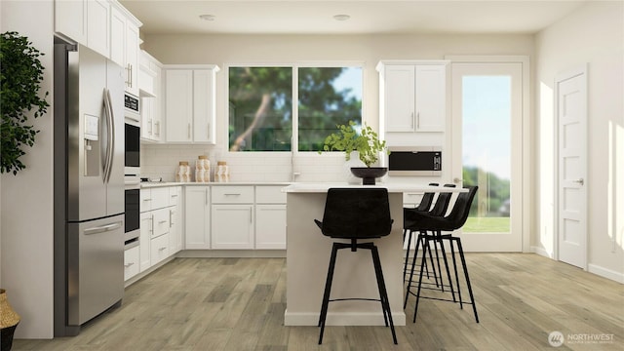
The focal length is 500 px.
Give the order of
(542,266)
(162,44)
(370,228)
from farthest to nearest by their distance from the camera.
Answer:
(162,44) → (542,266) → (370,228)

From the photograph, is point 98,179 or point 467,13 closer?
point 98,179

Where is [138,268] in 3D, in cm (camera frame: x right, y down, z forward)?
(-163, 88, 469)

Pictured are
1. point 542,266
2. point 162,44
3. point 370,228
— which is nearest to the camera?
point 370,228

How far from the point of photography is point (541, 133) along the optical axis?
6.60 m

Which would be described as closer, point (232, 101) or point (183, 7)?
point (183, 7)

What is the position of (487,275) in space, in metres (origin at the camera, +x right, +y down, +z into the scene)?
(1.82, 1.04, 5.18)

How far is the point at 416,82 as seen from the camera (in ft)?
21.1

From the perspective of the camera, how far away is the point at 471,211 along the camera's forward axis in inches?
269

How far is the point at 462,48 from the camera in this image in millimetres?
6828

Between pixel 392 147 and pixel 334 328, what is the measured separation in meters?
3.47

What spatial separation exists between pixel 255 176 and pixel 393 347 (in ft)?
13.8

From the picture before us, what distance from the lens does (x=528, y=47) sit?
269 inches

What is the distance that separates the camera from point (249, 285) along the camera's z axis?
471 centimetres

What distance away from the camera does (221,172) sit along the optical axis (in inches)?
262

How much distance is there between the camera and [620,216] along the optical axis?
4.89 m

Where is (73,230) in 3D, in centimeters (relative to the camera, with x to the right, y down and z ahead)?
(-151, 35, 316)

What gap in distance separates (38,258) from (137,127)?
6.14ft

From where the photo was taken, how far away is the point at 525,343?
3037mm

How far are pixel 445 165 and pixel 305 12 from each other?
268 cm

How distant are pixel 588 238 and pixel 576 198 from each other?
0.49m

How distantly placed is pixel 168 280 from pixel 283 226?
1.72 meters
